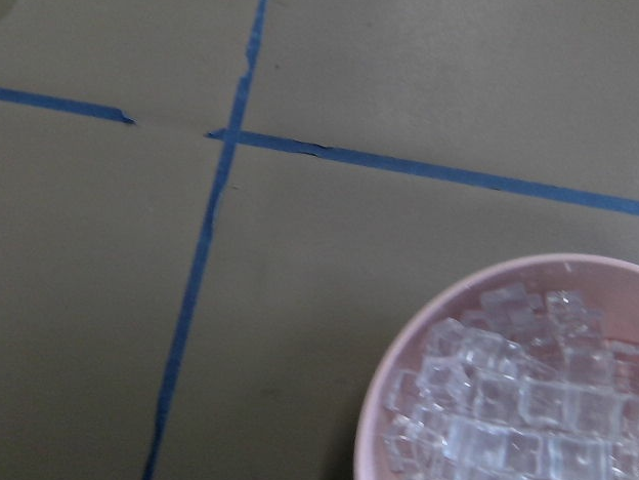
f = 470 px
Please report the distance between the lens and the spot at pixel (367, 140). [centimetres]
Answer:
34.1 cm.
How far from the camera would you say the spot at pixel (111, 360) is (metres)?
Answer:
Estimated at 0.331 m.
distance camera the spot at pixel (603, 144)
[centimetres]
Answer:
Approximately 33.2 cm.
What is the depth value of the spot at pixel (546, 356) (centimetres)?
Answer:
Around 26.7 cm.
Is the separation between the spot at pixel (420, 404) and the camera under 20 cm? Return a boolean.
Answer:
false
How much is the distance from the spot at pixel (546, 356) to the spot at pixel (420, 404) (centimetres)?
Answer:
Estimated: 7.7 cm.
